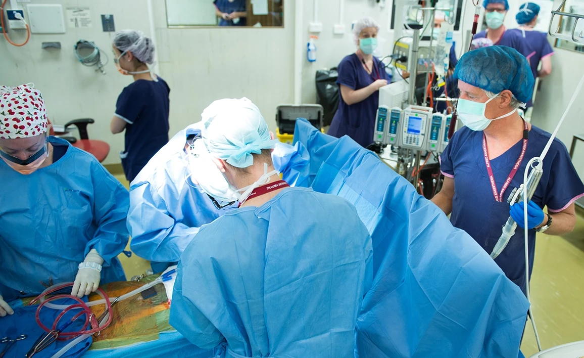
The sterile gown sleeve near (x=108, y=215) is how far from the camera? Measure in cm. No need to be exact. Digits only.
201
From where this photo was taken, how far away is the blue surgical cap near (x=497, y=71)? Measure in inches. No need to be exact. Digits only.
73
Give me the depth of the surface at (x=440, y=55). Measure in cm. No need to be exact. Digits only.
274
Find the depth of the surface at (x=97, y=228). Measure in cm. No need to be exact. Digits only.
205
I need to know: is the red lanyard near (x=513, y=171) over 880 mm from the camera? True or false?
True.
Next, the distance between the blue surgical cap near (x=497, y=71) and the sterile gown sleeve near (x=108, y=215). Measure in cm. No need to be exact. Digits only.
139
